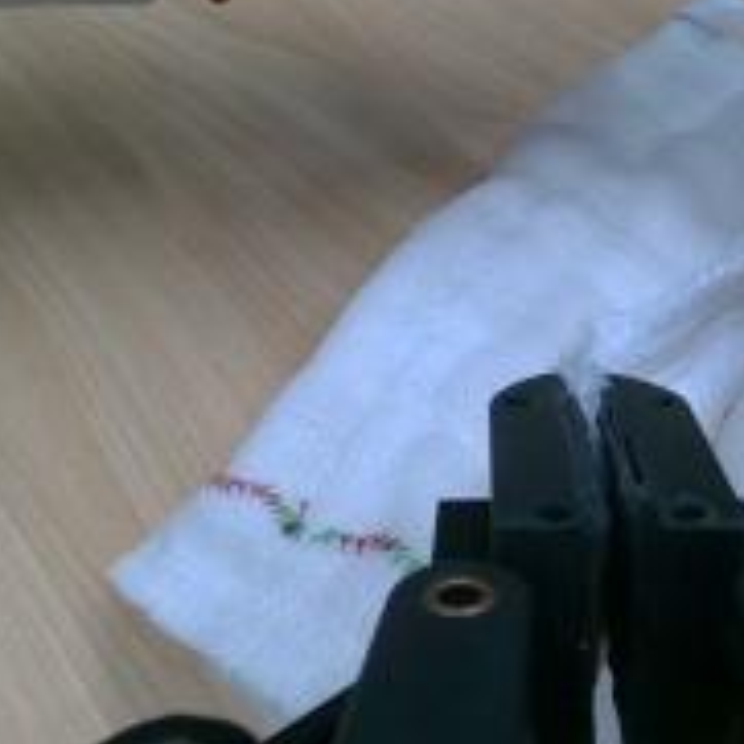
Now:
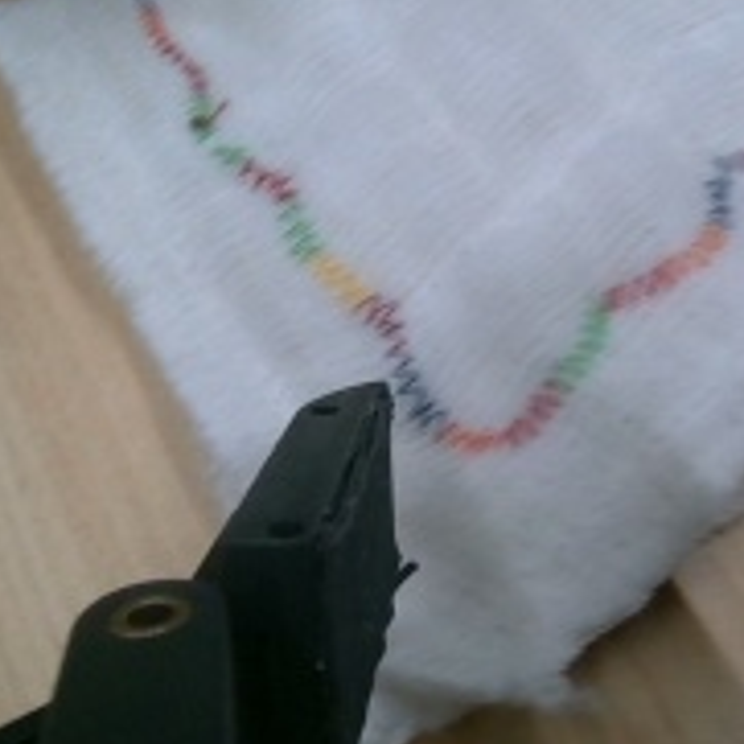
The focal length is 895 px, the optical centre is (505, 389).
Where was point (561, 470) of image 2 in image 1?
out of view
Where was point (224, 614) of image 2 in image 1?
on the gripper
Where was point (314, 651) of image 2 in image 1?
on the gripper
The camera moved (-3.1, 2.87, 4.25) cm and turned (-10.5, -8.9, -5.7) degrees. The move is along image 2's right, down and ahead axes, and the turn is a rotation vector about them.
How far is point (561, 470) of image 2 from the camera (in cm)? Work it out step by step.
Match in image 1: out of view, so can't triangulate
Depth ≈ 11.0 cm
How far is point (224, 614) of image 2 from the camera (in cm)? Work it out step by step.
Match in image 1: it moves with the camera, so can't triangulate
Depth ≈ 6.4 cm
